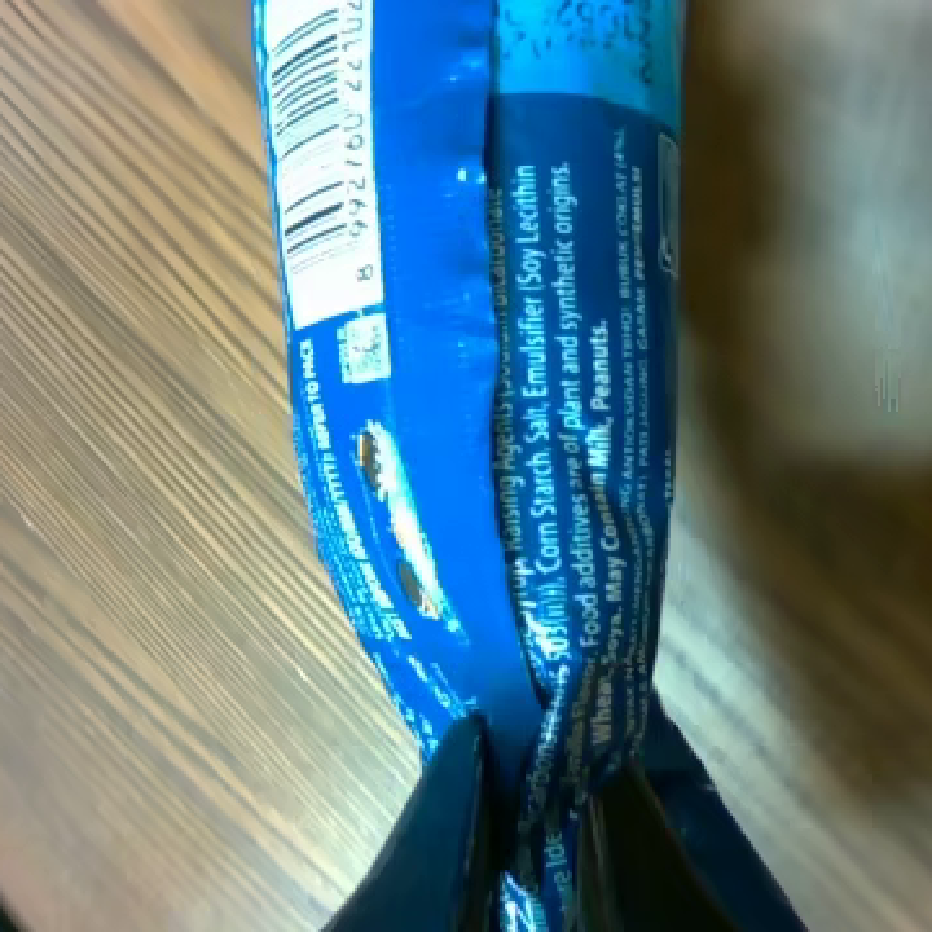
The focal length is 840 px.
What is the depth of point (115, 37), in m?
0.179
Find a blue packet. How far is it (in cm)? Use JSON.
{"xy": [475, 117], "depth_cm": 7.6}
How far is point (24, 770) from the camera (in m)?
0.304
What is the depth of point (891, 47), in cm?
11.0
